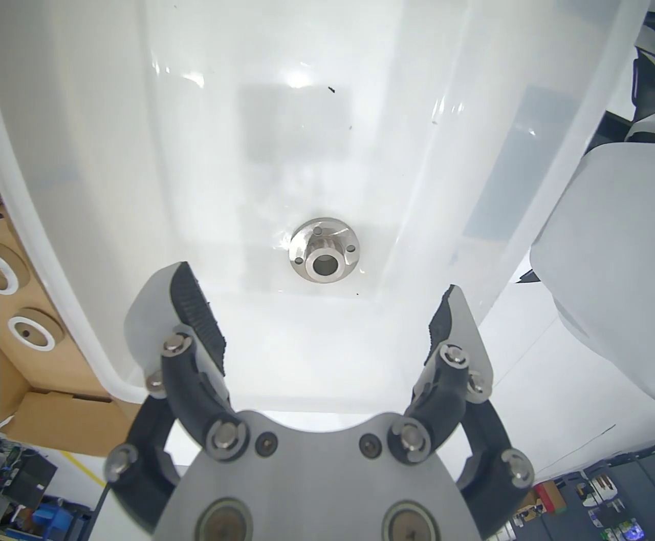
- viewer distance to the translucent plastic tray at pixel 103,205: 0.174 metres
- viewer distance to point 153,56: 0.128 metres
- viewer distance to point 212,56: 0.130 metres
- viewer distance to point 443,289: 0.233 metres
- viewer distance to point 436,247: 0.207 metres
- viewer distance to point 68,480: 2.645 metres
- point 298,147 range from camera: 0.159 metres
